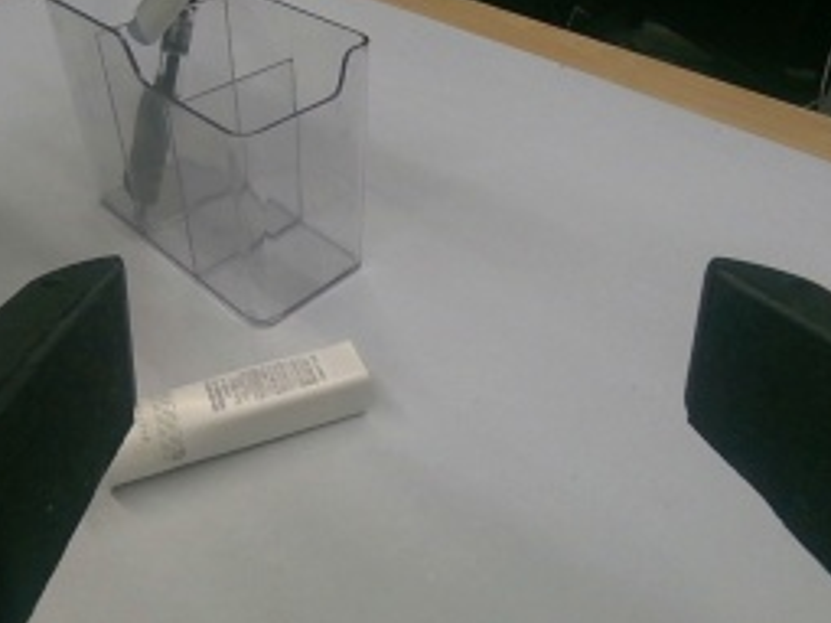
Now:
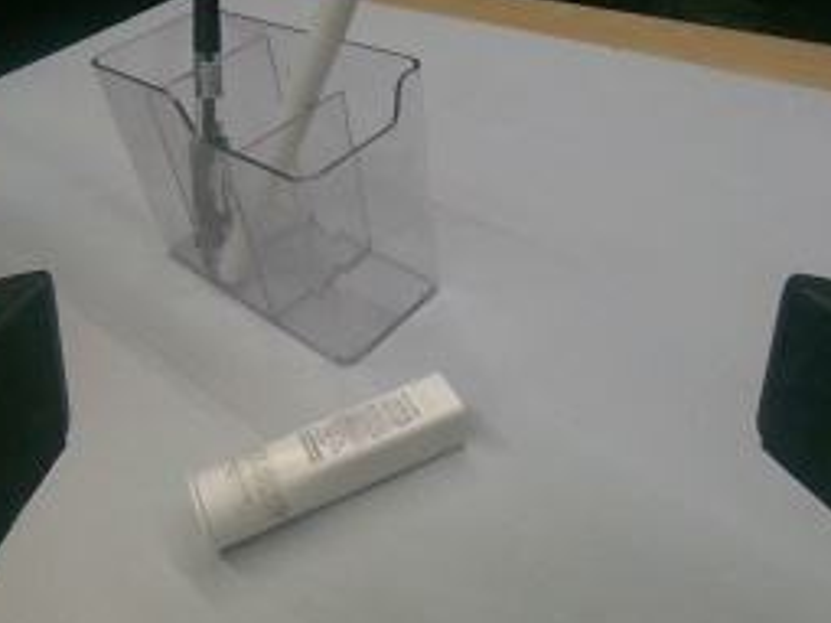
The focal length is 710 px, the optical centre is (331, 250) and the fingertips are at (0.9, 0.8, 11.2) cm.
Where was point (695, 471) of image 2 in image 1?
[577, 456]
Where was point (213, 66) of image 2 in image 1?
[184, 24]
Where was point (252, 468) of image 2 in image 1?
[154, 409]
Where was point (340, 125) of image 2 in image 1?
[285, 90]
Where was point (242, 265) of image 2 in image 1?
[172, 220]
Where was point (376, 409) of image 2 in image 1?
[284, 368]
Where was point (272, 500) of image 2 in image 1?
[170, 443]
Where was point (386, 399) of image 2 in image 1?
[294, 360]
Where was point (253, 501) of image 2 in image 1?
[151, 441]
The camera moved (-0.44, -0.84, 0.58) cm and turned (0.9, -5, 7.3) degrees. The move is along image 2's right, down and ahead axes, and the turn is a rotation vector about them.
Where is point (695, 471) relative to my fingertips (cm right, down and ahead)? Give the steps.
Match in image 1: (577, 456)
Lens distortion: small
Corrected for the turn = (577, 456) rotated by (-0.9, 5, -7.3) degrees = (676, 438)
Parallax in y = 438 - 471 = -33 px
Pixels from centre = 438 - 250 = 188 px
Depth = (focal length · move down - pixels from centre · move ahead) / parallax = (710 · (-0.84) - 188 · 0.58) / (-33) = (-596.4 - 109.04) / (-33) = -705.44 / (-33) = 21.4 cm
Right of the camera = (x - centre x) · depth / focal length = (695 - 331) · 21.4 / 710 = 11.0 cm
Down from the camera = (y - centre y) · depth / focal length = (471 - 250) · 21.4 / 710 = 6.7 cm
Offset = (right, down, depth) - fingertips = (11.0, 6.7, 21.4) - (0.9, 0.8, 11.2) = (10.1, 5.9, 10.2) cm
Would the fingertips close on that exact spot? no
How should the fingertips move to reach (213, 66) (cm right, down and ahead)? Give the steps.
Match in image 1: (184, 24)
Lens distortion: too large to triangulate
Depth ≈ 28.0 cm
Right of the camera = (x - centre x) · depth / focal length = (213 - 331) · 28.0 / 710 = -4.7 cm
Down from the camera = (y - centre y) · depth / focal length = (66 - 250) · 28.0 / 710 = -7.3 cm
Offset = (right, down, depth) - fingertips = (-4.7, -7.3, 28.0) - (0.9, 0.8, 11.2) = (-5.6, -8.1, 16.8) cm
Would the fingertips close on that exact spot? no
